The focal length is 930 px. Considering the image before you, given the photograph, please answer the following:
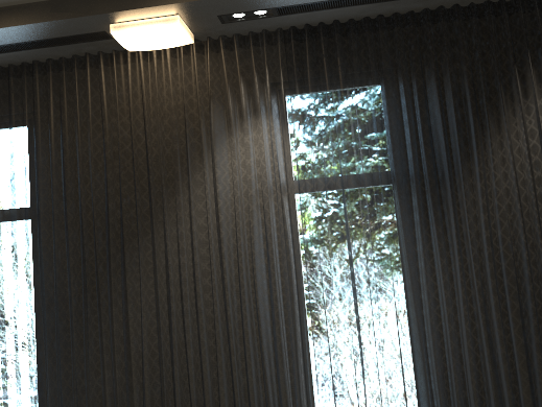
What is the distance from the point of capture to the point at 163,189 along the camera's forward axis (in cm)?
667

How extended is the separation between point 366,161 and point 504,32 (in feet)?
4.31

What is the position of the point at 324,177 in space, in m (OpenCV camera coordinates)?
(0.37, -0.18, 6.59)

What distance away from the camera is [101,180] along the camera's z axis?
22.5 feet

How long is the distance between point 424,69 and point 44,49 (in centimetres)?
281

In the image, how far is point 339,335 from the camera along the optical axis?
650 cm

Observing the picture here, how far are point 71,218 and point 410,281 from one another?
2.47m

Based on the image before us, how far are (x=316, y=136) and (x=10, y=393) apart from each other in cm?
289

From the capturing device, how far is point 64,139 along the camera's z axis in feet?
22.5

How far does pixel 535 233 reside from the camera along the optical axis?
6.40m

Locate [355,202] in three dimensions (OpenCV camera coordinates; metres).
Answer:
(0.58, -0.01, 6.49)

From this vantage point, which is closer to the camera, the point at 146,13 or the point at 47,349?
the point at 146,13

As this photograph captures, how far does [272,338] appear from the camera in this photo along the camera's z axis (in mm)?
6636

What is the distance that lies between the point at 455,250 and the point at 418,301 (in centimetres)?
42

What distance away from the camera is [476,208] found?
6.53 m

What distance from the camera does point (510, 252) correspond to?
635cm

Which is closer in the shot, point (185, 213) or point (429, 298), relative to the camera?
point (429, 298)

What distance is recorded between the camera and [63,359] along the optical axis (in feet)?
22.0

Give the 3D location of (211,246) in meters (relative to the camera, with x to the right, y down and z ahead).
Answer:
(-0.42, 0.31, 6.61)

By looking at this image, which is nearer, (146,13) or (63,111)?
(146,13)

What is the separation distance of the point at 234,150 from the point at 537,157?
207 cm
